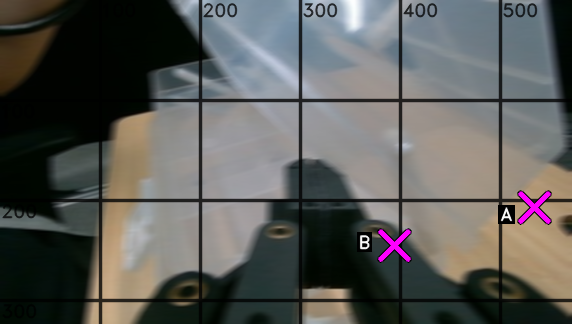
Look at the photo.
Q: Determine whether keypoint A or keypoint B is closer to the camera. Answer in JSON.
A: {"estimate": "keypoint B"}
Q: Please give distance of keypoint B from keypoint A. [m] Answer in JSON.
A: {"estimate_m": 0.399}
